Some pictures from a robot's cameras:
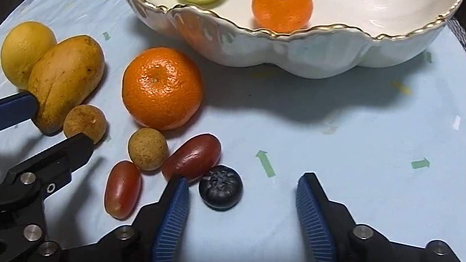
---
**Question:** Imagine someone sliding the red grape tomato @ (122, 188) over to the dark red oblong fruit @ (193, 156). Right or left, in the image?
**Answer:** Right.

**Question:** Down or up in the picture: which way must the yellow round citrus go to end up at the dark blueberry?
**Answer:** Down.

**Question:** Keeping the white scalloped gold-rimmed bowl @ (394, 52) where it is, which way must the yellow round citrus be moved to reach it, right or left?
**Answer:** Right.

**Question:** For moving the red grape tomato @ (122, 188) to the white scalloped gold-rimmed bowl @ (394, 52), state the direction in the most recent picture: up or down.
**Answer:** Up.

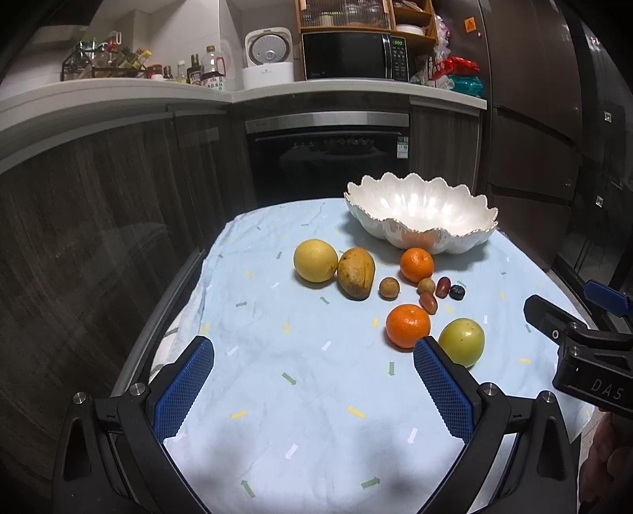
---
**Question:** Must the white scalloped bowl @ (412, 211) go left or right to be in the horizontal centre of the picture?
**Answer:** Left.

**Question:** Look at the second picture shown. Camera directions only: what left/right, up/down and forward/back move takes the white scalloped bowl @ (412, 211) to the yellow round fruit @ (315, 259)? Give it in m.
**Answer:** Left: 0.207 metres, down: 0.111 metres, back: 0.189 metres.

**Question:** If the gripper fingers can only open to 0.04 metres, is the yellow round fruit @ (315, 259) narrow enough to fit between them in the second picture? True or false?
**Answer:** False.

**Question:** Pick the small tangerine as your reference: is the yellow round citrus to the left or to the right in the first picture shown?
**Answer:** Left.

